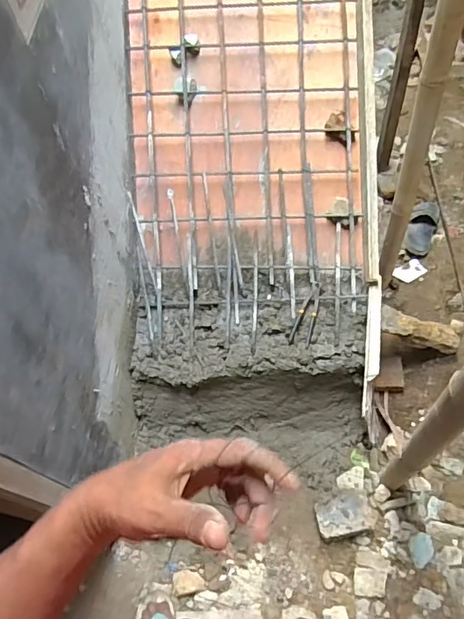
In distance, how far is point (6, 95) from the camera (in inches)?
31.97

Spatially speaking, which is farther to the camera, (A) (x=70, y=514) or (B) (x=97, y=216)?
(B) (x=97, y=216)

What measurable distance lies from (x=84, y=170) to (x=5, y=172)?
383mm

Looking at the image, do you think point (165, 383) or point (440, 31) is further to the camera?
point (165, 383)

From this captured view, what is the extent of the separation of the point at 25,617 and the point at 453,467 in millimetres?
1395

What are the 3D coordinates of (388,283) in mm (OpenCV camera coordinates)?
(580, -96, 1792)

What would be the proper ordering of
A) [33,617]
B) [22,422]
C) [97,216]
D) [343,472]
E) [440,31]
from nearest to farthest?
1. [33,617]
2. [22,422]
3. [440,31]
4. [97,216]
5. [343,472]

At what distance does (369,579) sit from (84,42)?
61.13 inches

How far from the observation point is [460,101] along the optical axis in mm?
2278

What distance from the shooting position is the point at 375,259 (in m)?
1.523

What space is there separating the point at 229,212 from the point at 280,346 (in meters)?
0.462

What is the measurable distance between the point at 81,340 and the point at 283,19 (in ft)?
3.965

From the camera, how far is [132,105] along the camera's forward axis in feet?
5.301

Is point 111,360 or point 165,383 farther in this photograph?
point 165,383

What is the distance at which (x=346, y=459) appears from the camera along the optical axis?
4.811 feet

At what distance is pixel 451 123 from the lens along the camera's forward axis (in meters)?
2.183

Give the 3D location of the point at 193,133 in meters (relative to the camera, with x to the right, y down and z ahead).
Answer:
(-0.125, -0.573, 1.577)

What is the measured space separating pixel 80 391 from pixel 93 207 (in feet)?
1.489

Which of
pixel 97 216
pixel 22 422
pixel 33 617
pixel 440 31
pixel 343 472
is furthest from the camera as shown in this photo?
pixel 343 472

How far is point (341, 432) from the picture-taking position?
1.557 metres

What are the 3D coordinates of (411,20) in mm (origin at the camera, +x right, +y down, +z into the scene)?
(562, -901, 1512)

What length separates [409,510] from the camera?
137.5 cm

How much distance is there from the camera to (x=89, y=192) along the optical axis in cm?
118.0
